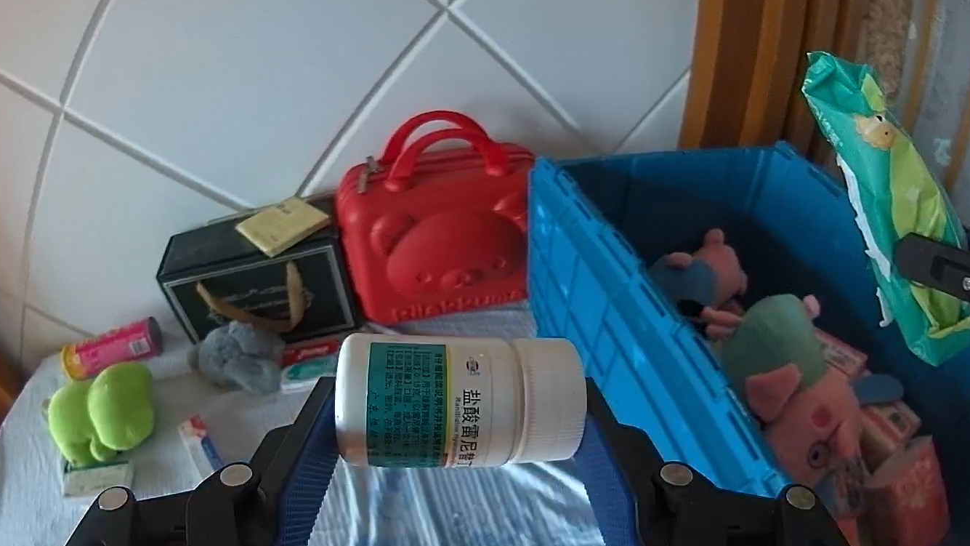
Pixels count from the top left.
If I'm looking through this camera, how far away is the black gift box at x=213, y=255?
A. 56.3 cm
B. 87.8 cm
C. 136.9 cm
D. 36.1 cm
A
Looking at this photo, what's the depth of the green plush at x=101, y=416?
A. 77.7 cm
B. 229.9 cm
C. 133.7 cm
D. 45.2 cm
D
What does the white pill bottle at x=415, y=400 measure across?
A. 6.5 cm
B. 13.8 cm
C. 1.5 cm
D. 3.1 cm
D
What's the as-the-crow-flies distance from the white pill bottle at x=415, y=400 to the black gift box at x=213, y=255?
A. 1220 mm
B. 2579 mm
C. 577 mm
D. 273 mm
C
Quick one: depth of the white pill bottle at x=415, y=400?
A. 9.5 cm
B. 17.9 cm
A
